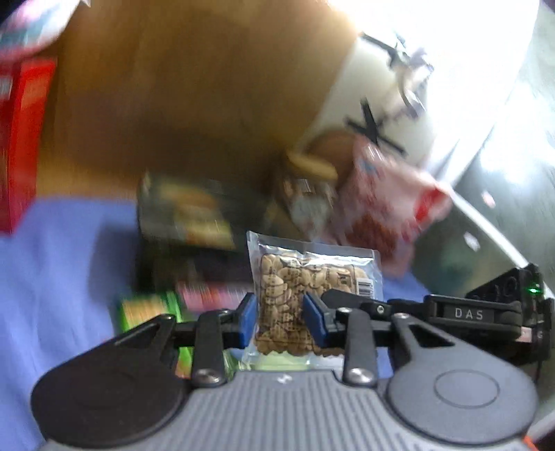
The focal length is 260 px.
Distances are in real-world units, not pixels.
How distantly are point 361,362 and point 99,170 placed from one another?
15.86 inches

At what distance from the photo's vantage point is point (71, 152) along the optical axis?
259 millimetres

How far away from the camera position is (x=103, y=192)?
32.0 cm

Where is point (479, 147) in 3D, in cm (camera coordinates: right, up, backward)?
(51.4, 23.6, -50.4)

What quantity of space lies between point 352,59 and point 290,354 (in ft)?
1.50

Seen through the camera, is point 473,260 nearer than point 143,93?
No

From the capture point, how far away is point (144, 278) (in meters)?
0.22

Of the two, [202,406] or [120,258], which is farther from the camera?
[120,258]

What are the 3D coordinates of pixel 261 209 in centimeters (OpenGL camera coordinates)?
(-3.5, 4.3, -38.5)

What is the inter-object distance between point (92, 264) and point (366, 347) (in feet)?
0.94

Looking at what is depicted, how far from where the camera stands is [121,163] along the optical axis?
12.41 inches

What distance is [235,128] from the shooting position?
36.1 cm

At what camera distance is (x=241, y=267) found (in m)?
0.27

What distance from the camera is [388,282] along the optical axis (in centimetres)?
50.2

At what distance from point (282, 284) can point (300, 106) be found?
0.32 metres

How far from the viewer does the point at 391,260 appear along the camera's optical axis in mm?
506

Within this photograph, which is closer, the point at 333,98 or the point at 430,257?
the point at 333,98

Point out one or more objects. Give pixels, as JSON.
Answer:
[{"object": "peanut packet", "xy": [305, 291]}]
